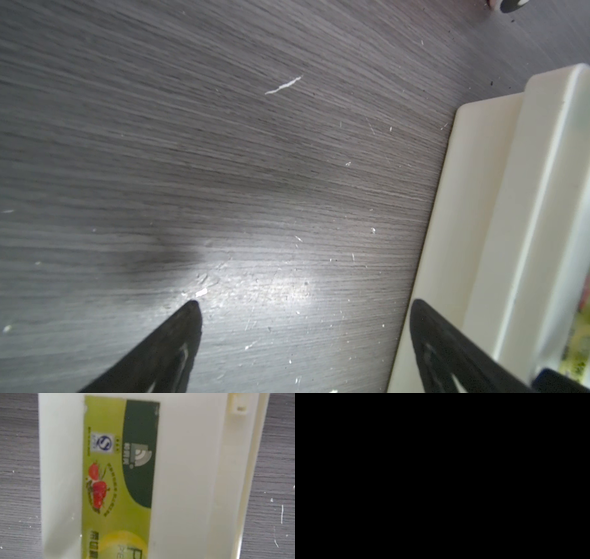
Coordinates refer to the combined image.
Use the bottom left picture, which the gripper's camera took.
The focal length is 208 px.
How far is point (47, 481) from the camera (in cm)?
8.6
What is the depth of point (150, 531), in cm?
8.3
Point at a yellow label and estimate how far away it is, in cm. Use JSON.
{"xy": [120, 491], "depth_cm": 8.2}
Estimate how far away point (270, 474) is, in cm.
17.2
